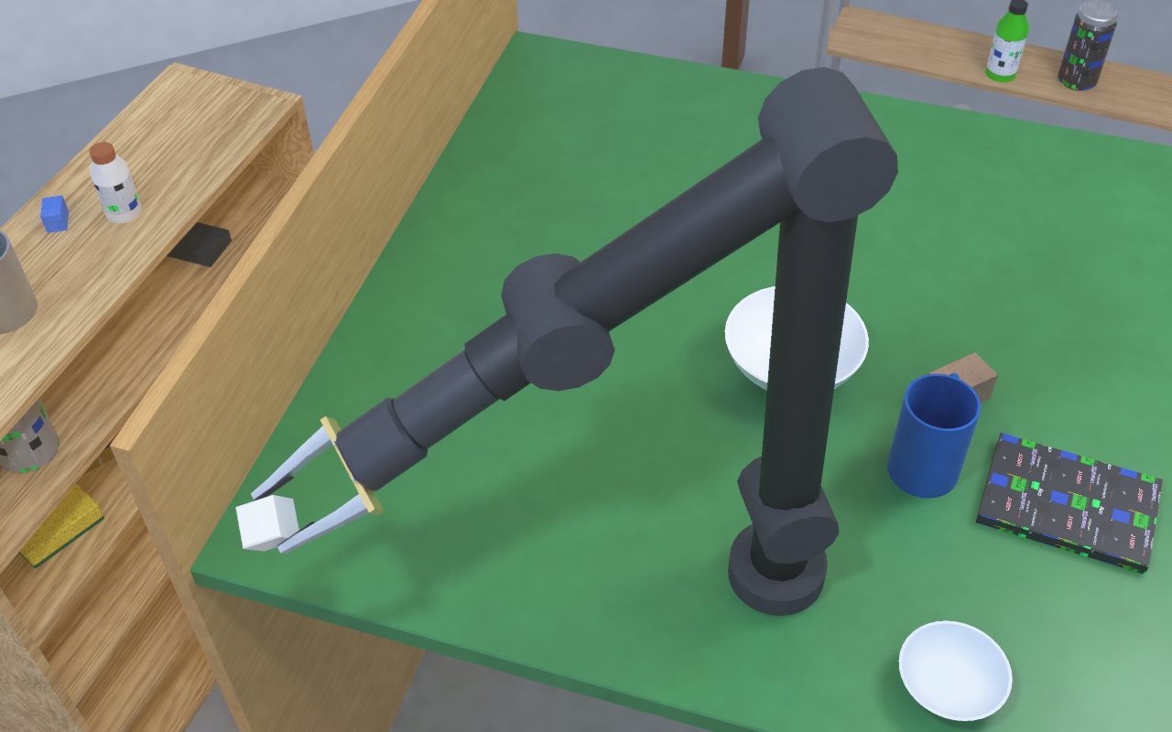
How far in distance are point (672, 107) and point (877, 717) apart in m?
0.942

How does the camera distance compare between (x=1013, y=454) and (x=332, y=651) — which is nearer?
(x=1013, y=454)

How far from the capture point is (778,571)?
130.2 cm

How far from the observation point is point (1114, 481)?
4.638ft

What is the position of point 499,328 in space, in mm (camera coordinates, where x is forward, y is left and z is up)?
(1043, 68, 30)

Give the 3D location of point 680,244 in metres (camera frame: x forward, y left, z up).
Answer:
(0.968, -0.069, 0.088)

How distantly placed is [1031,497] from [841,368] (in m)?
0.253

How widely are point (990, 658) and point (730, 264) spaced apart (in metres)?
0.597

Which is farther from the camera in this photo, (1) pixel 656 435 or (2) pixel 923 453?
(1) pixel 656 435

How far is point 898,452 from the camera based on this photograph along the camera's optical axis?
1.403 m

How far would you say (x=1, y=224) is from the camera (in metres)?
2.997

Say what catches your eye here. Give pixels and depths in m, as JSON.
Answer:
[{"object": "cube", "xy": [266, 522], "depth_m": 1.080}, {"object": "mug", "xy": [928, 447], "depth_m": 1.360}]

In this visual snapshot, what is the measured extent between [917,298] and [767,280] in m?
0.182

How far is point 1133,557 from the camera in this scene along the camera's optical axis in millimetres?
1350

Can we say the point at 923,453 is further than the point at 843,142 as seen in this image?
Yes

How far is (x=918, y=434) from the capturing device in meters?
1.355

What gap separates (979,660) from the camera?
1.282m

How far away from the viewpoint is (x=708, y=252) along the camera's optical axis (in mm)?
968
